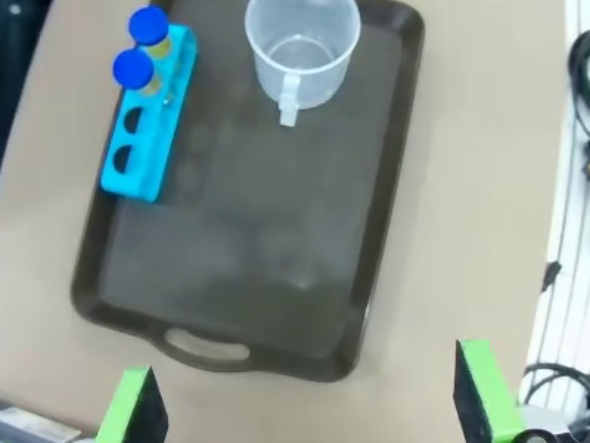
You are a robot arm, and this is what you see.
<question>How far back from the lens is the spot at (328, 163)? A rough figure will do. Tell me briefly.</question>
<answer>Maybe 531 mm.</answer>
<question>How far does the spot at (211, 270) lie from the point of view of this shot? A rough figure will do. Tell me briefly.</question>
<answer>It's about 520 mm away.</answer>
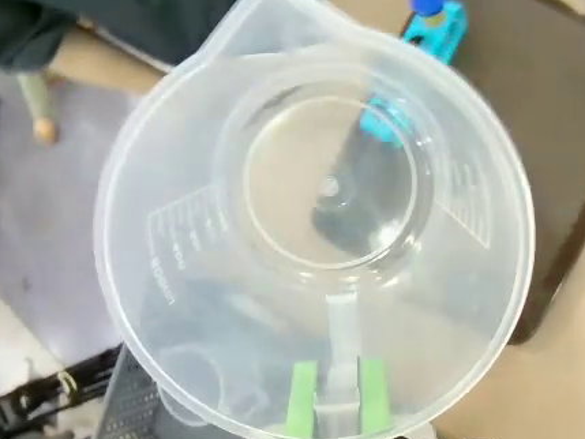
<question>How far back from the lens is the spot at (49, 29)? A rough figure will do. Tell me briefly.</question>
<answer>Maybe 520 mm.</answer>
<question>How far does the spot at (476, 361) lie from the point of view of this shot? A rough figure will do. Tell me briefly.</question>
<answer>It's about 99 mm away.</answer>
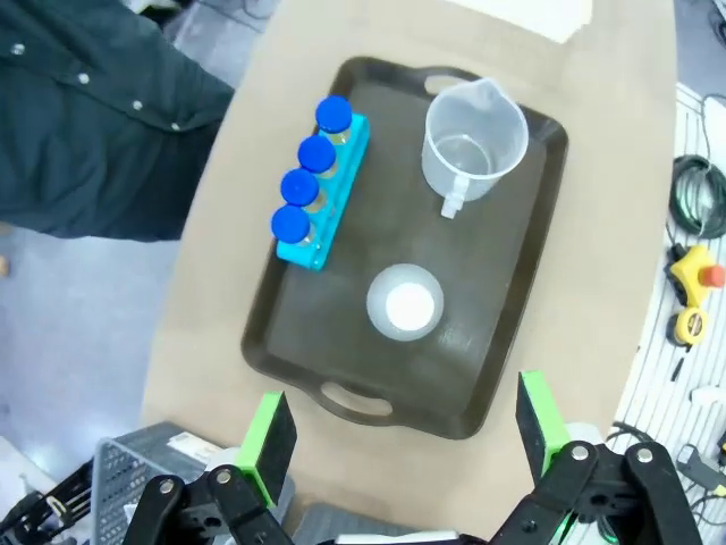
<question>How far back from the lens is the spot at (278, 437)? A rough figure will do. Tell me briefly.</question>
<answer>Maybe 121 mm.</answer>
<question>How far does the spot at (658, 311) lie from the point of view of this shot? A rough figure will do. Tell me briefly.</question>
<answer>It's about 568 mm away.</answer>
